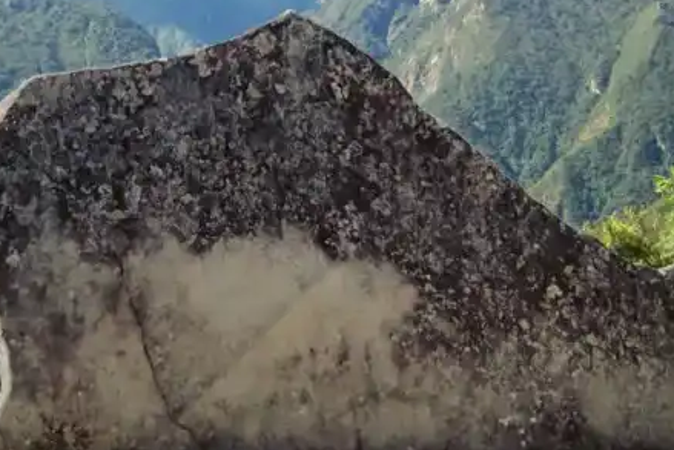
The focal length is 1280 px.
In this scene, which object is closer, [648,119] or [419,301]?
[419,301]

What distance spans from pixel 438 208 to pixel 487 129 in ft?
174

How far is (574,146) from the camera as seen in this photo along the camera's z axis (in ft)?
176

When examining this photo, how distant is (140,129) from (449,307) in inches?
66.2

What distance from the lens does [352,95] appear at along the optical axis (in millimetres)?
6300

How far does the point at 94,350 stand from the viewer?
563cm

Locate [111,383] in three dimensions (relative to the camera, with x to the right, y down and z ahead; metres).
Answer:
(-1.00, 0.70, 5.64)

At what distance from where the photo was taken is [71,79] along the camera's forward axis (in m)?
5.87

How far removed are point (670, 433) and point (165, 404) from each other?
2465 millimetres

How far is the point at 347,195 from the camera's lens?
6157mm

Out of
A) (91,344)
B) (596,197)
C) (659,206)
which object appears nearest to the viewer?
(91,344)

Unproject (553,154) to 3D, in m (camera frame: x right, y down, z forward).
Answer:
(9.19, -3.02, 55.44)

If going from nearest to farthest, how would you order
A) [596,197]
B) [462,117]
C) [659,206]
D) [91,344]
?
1. [91,344]
2. [659,206]
3. [596,197]
4. [462,117]

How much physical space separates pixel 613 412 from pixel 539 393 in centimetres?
39

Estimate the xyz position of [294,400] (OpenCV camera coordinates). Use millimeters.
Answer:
(-198, 801, 5895)

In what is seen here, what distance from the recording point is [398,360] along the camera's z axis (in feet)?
19.8

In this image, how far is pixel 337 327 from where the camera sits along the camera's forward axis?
19.7 ft

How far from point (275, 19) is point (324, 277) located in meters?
1.29

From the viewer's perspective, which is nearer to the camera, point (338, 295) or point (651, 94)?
point (338, 295)

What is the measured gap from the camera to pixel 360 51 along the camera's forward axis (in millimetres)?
6352

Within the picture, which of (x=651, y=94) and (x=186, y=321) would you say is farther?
(x=651, y=94)

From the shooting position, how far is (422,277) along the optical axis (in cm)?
614

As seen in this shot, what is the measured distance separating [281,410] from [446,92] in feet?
193
